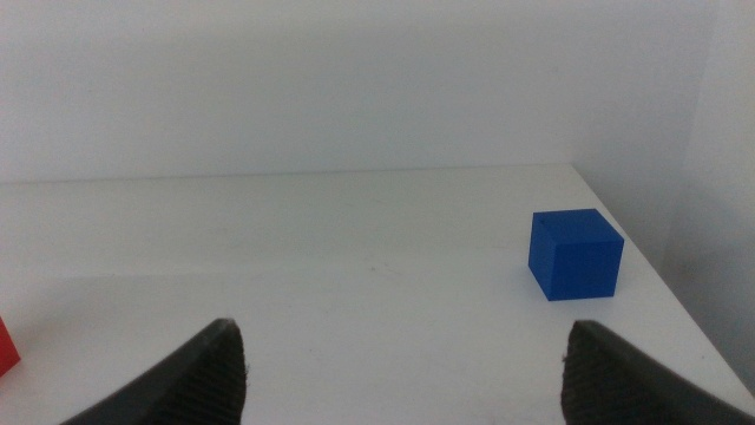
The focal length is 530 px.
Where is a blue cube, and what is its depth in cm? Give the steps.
Location: (576, 253)
Endpoints: (529, 255), (621, 255)
Size in pixels = 621 - 529 = 92 px
Actual size ~ 6.9 cm
Depth = focal length * actual size / size in pixels = 530 * 6.9 / 92 = 39.8 cm
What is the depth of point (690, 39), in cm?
58.2
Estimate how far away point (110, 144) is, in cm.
65.3
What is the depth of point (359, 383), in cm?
33.4
